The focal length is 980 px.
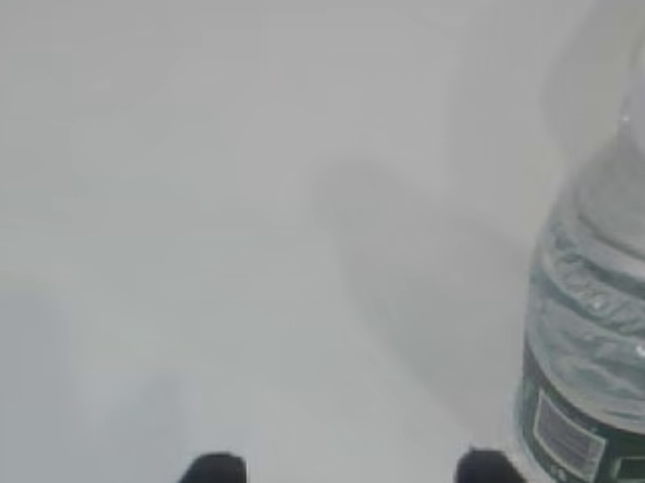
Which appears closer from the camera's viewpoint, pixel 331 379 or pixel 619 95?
pixel 331 379

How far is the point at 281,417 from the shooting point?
1.088 feet

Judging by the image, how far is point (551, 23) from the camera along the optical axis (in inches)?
16.63

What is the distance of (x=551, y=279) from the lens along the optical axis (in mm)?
221

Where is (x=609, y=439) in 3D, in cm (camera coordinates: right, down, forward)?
(7.0, 4.8, 23.8)

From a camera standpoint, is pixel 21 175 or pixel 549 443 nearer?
pixel 549 443

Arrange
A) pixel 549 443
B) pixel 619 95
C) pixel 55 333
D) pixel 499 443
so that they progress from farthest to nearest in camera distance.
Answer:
pixel 619 95
pixel 55 333
pixel 499 443
pixel 549 443

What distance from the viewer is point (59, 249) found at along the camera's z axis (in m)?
0.383

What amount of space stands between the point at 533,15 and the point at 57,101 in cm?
20.9

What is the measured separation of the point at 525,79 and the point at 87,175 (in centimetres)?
18.4

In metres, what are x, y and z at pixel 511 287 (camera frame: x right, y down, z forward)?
(0.068, 0.016, 0.351)

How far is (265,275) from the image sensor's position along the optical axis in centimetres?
36.5

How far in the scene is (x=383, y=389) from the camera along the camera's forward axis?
0.334m

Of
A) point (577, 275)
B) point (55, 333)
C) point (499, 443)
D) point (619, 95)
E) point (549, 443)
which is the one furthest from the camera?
point (619, 95)

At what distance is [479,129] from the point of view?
394 mm

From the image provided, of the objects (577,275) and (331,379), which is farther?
(331,379)

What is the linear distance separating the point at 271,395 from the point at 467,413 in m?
0.067

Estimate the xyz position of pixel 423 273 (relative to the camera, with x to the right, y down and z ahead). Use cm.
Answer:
(3.7, 1.2, 35.8)

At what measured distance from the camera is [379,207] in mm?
377

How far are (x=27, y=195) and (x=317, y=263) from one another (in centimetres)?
12.5

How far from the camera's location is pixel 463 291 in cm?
35.2

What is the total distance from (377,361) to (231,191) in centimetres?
9.7

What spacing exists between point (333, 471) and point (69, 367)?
0.104m
